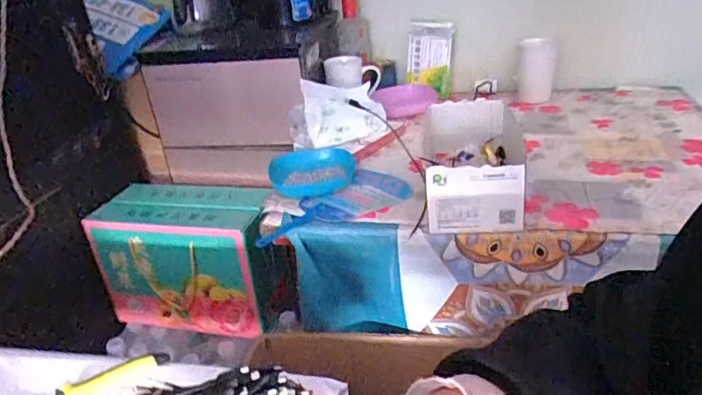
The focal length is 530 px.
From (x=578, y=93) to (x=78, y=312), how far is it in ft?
3.637

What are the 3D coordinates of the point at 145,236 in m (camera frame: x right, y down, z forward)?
(-0.361, 0.068, 0.939)

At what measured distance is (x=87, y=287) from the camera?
1.006 metres

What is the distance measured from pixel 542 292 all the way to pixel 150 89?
0.768 m

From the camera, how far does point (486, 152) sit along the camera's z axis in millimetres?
708

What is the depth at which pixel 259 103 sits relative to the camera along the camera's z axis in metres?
1.004

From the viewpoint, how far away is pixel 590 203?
0.722 meters

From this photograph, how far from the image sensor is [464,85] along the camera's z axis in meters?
1.195

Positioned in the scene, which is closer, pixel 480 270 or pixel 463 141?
pixel 480 270

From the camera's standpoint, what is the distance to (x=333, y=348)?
827 mm

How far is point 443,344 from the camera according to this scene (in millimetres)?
796

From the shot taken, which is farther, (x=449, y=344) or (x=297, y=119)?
(x=297, y=119)

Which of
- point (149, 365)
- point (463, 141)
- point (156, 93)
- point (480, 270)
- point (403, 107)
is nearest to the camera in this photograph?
point (149, 365)

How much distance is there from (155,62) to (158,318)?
0.487 m

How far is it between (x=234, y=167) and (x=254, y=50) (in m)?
0.241

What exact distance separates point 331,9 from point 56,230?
0.685m

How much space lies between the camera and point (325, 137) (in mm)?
918

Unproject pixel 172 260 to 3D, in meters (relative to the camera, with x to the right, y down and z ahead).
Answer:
(-0.320, 0.114, 0.955)

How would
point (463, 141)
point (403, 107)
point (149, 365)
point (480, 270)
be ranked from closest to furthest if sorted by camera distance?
point (149, 365) < point (480, 270) < point (463, 141) < point (403, 107)

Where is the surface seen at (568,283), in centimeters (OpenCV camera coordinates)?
(28.9, 11.4, 70.8)

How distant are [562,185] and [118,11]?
951 millimetres

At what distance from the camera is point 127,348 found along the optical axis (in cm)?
103.6
